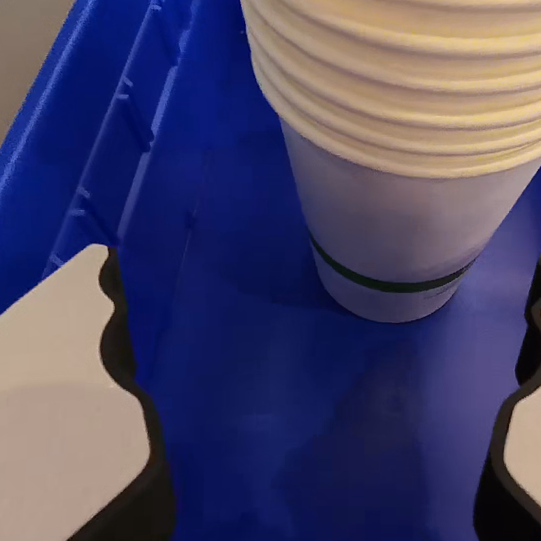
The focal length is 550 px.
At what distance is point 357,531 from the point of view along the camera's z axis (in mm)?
181

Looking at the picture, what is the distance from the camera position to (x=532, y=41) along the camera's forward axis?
9.1 cm

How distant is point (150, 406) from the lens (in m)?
0.08

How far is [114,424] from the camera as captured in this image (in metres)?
0.08

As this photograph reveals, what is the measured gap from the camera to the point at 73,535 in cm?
6.5

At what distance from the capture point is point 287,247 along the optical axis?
0.793 ft

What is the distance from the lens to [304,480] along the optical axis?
0.630ft

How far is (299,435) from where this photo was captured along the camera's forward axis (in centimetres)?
20.0

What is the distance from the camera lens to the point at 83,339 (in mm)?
96
